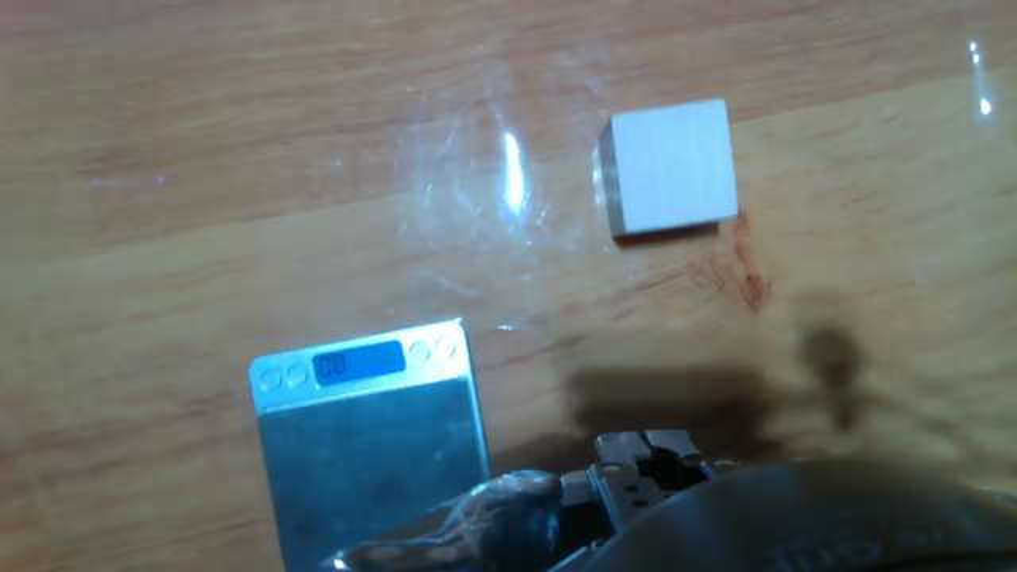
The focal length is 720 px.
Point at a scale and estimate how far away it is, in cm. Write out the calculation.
Location: (366, 402)
Opposite edges: (267, 466), (482, 425)
Size in pixels = √((482 - 267)² + (466 - 425)²) = 219 px
Actual size ≈ 10.5 cm
Distance from the camera = focal length × actual size / size in pixels = 720 × 10.5 / 219 = 34.5 cm
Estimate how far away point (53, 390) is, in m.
0.360
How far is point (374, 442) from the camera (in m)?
0.346
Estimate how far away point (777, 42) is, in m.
0.355
